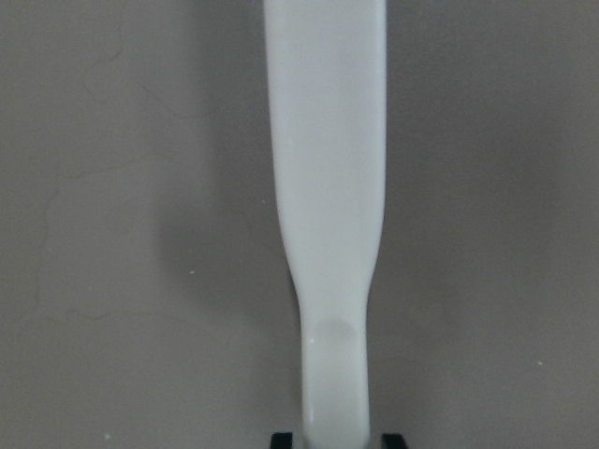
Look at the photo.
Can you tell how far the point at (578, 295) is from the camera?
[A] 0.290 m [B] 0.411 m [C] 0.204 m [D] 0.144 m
C
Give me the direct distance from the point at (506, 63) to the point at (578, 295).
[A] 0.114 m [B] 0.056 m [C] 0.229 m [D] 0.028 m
A
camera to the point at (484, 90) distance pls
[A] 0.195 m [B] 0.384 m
A
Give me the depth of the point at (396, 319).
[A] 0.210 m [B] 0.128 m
A
